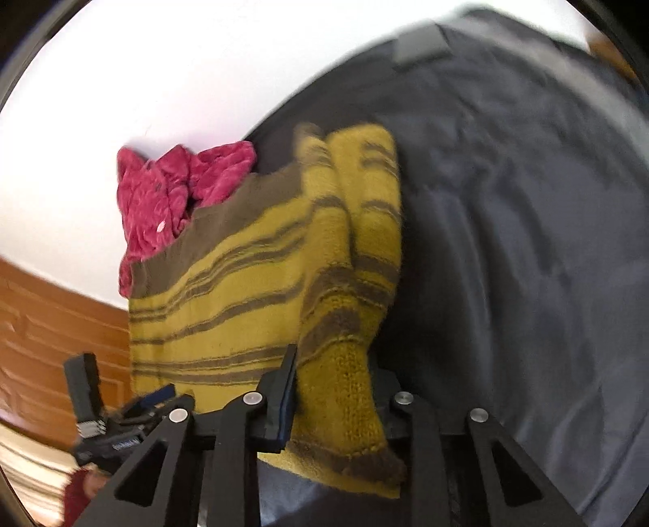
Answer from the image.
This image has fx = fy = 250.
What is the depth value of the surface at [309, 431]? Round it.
9 centimetres.
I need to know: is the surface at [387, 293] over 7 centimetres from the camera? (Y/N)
Y.
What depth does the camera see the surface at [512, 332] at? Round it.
10 centimetres.
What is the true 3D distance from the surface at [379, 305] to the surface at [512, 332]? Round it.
7 centimetres.
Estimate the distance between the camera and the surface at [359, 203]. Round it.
14 centimetres.
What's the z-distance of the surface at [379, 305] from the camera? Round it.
12 centimetres.
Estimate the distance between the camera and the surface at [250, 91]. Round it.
33 centimetres.
